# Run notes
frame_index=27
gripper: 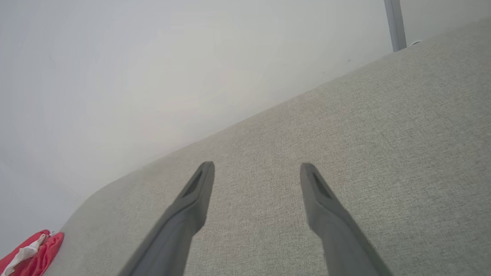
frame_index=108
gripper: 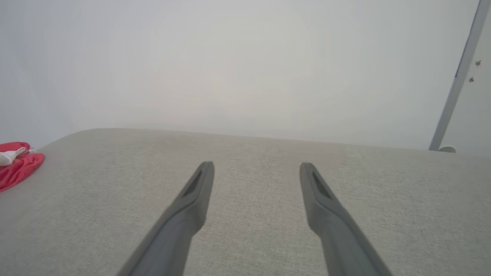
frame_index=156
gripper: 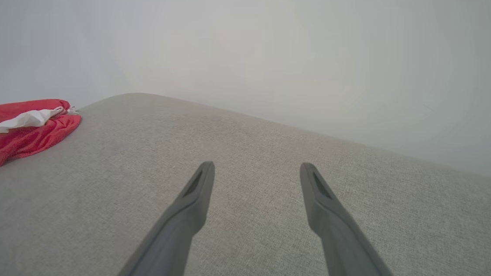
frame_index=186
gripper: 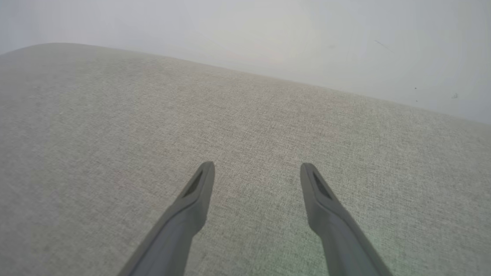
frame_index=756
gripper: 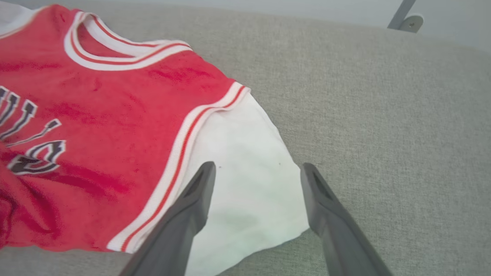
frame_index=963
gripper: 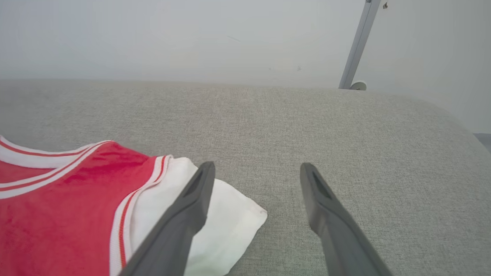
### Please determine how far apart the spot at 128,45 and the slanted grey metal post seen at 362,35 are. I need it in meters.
0.497

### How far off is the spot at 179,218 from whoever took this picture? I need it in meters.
0.076

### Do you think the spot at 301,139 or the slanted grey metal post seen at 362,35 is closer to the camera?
spot at 301,139

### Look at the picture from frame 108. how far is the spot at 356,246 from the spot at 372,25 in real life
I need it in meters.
0.491

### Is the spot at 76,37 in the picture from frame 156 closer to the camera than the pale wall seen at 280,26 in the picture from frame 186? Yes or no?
no

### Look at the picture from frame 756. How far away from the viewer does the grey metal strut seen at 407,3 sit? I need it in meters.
0.371

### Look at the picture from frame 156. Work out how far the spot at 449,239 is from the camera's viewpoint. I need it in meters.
0.177

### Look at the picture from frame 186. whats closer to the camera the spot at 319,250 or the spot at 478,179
spot at 319,250

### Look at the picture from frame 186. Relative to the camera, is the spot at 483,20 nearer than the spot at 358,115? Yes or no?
no

